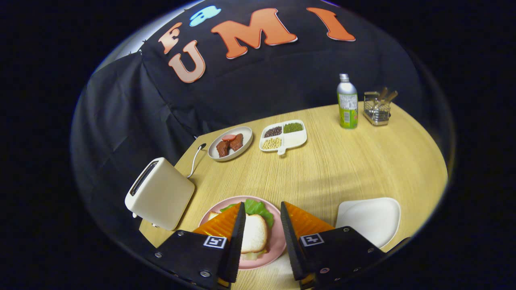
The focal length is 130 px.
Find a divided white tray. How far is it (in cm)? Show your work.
Location: (283, 137)
Opposite edges: (258, 144), (306, 132)
Apparent size = √((306 − 258)² + (144 − 132)²) = 49 px
Real size ≈ 16.2 cm
Depth = focal length × real size / apparent size = 130 × 16.2 / 49 = 43.0 cm
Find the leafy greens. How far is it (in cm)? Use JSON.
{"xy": [258, 209], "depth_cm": 23.4}
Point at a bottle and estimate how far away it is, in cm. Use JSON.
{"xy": [347, 102], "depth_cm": 29.0}
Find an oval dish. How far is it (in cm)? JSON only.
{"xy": [231, 143], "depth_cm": 50.7}
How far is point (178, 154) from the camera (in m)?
0.96
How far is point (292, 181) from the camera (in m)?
0.29
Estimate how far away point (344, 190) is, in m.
0.22
